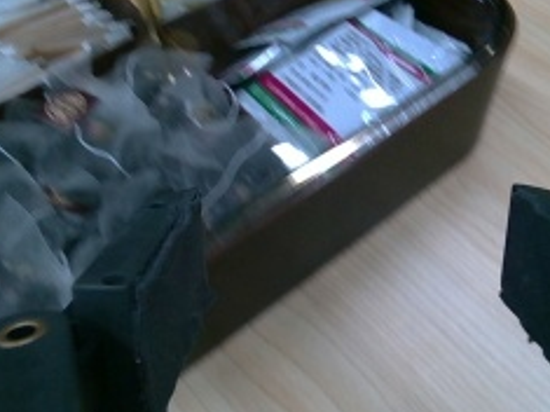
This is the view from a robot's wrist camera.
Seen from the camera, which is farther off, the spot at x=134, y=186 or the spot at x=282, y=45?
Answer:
the spot at x=282, y=45
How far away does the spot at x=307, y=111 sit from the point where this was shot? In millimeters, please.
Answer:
206 mm
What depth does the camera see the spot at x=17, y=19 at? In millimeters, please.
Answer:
273 mm
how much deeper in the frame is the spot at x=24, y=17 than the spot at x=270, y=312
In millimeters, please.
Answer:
61 mm
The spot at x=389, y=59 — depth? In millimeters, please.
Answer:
213 mm
